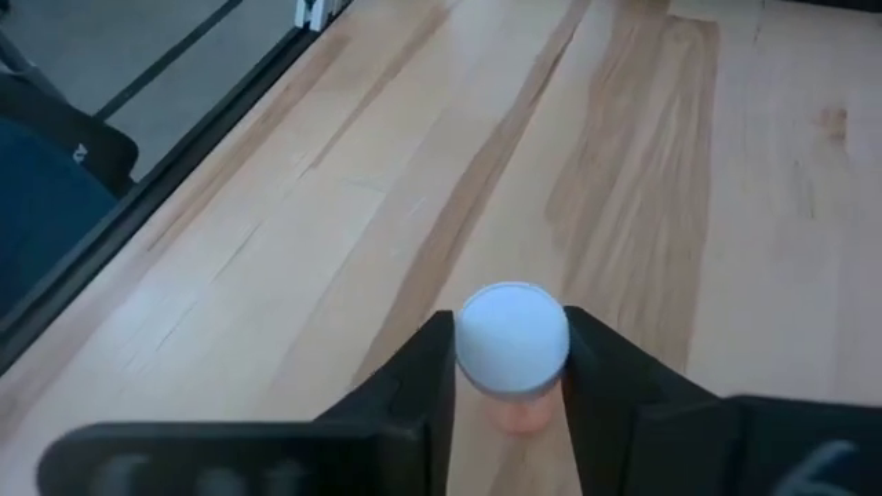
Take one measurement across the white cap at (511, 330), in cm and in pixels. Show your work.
Actual span ~ 2.5 cm
Edge pixels: (511, 283), (511, 394)
Span in the image = 394 - 283 = 111 px
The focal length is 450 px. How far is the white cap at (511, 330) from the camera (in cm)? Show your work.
Depth = focal length * actual span / span in the image = 450 * 2.5 / 111 = 10.1 cm
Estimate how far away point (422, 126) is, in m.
0.222
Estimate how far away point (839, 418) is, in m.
0.034
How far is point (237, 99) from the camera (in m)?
0.244
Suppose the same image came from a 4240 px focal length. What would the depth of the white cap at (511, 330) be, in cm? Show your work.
Depth = focal length * actual span / span in the image = 4240 * 2.5 / 111 = 95.5 cm
